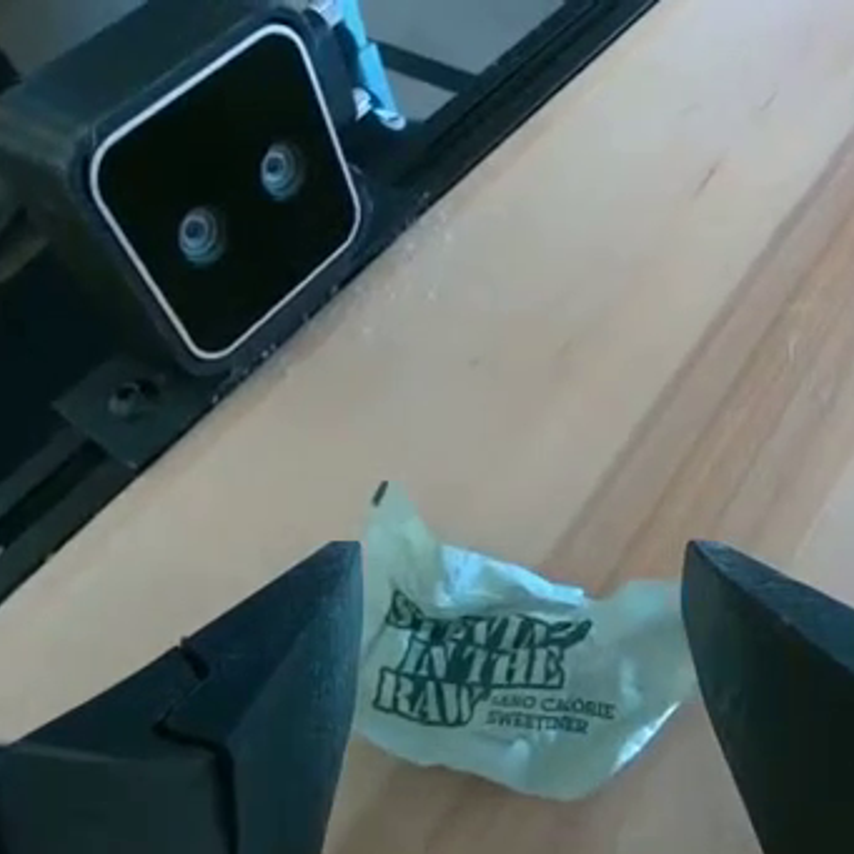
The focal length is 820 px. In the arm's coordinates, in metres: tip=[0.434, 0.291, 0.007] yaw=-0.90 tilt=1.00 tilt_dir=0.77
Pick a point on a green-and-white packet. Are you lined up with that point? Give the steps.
Green-and-white packet: pixel (507, 669)
Going straight down, the gripper lands at: (546, 607)
Error right in the picture ≈ -0.006 m
Error up in the picture ≈ -0.009 m
Picture right, in the arm's axes = (cos(yaw), sin(yaw)) = (cos(-0.90), sin(-0.90)) = (0.622, -0.783)
Picture up, in the arm's axes = (-sin(yaw), cos(yaw)) = (0.783, 0.622)
Move = error right * picture right + error up * picture up = -0.006 * (0.622, -0.783) + (-0.009) * (0.783, 0.622) = (-0.011, -0.001) m
Goal = tip + move = (0.434, 0.291) + (-0.011, -0.001) = (0.423, 0.290) m
Distance to move = sqrt((-0.011)^2 + (-0.001)^2) = 0.011 m
Lined up (within 0.02 m)? 0.011 < 0.02, so yes
